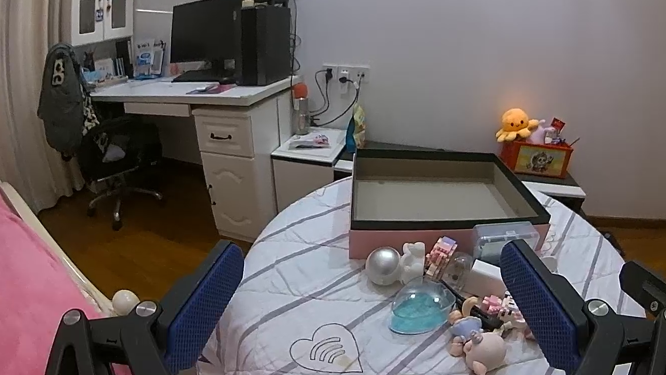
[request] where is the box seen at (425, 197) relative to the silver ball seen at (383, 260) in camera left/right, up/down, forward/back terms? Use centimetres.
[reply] right by 8, then up by 4, then forward by 20
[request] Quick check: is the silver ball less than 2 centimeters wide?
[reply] no
